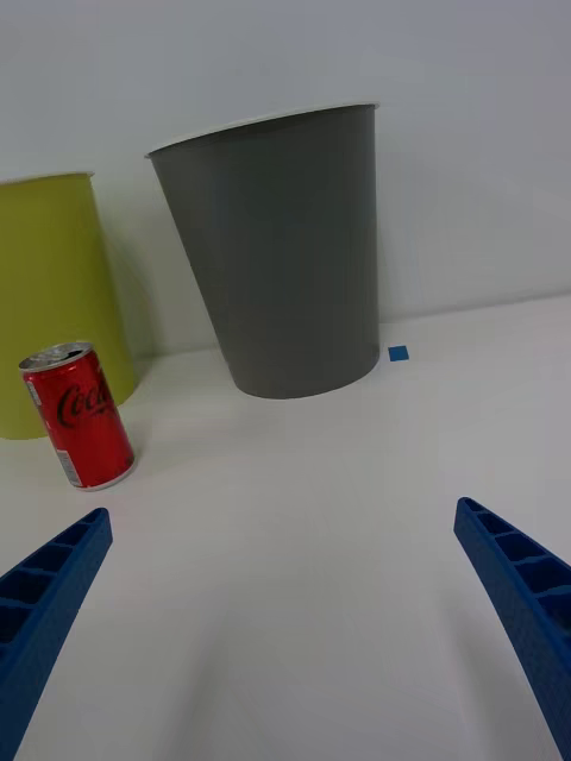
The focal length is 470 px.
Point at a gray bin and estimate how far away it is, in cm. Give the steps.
Location: (282, 244)
Edge pixels: (260, 122), (319, 392)
Apparent size = √((319 - 260)² + (392 - 122)²) = 276 px
Actual size ≈ 22.8 cm
Distance = focal length × actual size / apparent size = 470 × 22.8 / 276 = 38.8 cm
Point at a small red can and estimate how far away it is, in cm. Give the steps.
Location: (70, 392)
Edge pixels: (52, 347), (107, 485)
Apparent size = √((107 - 52)² + (485 - 347)²) = 149 px
Actual size ≈ 11.2 cm
Distance = focal length × actual size / apparent size = 470 × 11.2 / 149 = 35.3 cm
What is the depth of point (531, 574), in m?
0.120
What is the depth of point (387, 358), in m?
0.483
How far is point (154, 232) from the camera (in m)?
0.557
